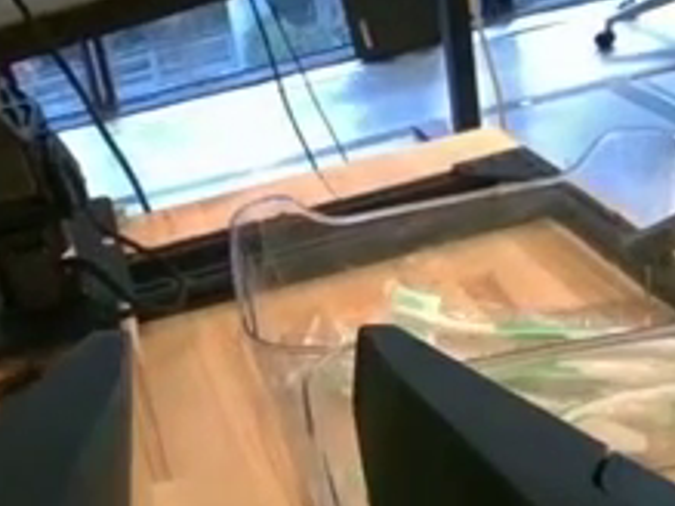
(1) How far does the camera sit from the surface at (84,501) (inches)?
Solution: About 2.8 inches
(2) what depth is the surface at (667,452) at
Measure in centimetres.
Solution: About 50.3 centimetres
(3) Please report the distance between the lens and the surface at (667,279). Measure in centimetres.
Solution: About 62.8 centimetres
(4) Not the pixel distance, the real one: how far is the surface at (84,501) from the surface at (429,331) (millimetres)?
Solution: About 508 millimetres
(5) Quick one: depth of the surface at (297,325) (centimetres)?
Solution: About 65.0 centimetres
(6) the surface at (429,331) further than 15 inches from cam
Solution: Yes
